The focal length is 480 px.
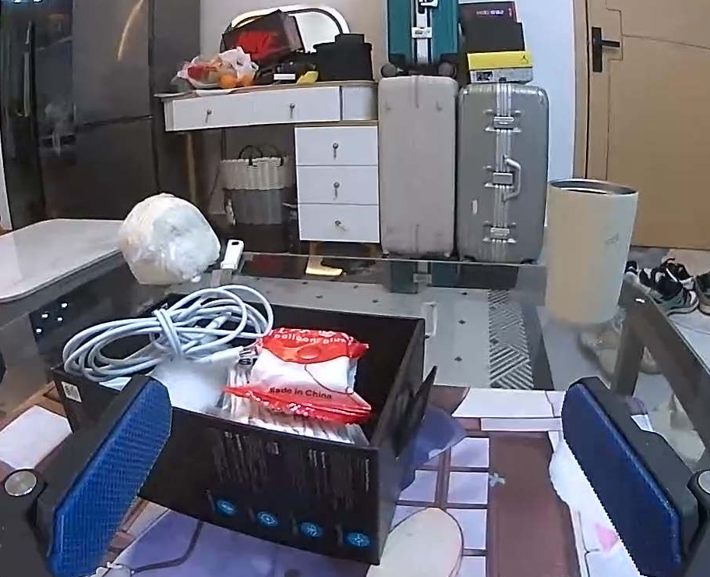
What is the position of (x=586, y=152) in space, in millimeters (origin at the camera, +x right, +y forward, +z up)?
(1063, 1950, 609)

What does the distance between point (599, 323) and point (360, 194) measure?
4.966 ft

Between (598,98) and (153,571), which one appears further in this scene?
(598,98)

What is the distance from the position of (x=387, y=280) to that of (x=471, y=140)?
1.25 meters

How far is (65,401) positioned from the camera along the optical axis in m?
0.21

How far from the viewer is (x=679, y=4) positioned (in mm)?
1547

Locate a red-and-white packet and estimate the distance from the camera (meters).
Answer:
[302,376], 0.209 meters

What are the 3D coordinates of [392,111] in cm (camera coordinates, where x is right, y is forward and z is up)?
(13.6, 167.1, 64.9)

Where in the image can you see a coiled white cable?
(170, 329)

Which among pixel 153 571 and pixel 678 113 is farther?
pixel 678 113

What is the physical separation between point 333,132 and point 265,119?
291 millimetres

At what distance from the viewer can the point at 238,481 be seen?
0.626 feet

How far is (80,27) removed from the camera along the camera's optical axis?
69.95 inches

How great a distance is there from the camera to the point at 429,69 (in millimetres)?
1637

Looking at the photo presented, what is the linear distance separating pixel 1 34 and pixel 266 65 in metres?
1.86

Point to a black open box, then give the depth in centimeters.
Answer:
[298, 477], 17.9 centimeters

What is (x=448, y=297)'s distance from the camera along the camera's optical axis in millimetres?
501

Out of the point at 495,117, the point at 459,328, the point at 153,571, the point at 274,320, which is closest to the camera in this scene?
the point at 153,571

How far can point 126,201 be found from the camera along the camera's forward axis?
2.06 meters

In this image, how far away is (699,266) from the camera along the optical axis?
175.2 cm
